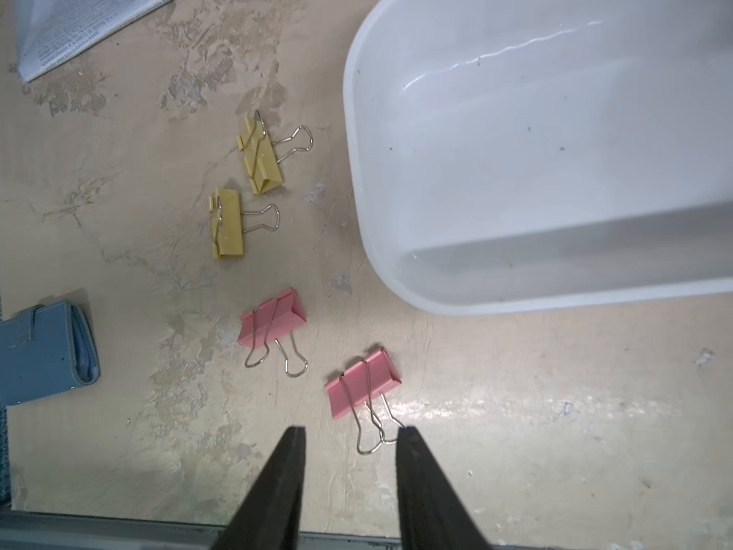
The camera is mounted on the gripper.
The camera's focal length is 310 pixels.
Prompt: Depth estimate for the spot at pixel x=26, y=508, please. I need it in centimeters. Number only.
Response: 29.9

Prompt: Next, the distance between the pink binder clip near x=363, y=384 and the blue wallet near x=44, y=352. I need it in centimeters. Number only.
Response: 29.2

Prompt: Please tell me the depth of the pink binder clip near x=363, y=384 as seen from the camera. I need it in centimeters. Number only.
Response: 21.7

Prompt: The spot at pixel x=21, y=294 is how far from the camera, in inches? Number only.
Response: 11.6

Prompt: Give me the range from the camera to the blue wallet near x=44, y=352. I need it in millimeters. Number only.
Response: 266

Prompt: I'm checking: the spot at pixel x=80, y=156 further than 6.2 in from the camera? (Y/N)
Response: Y.

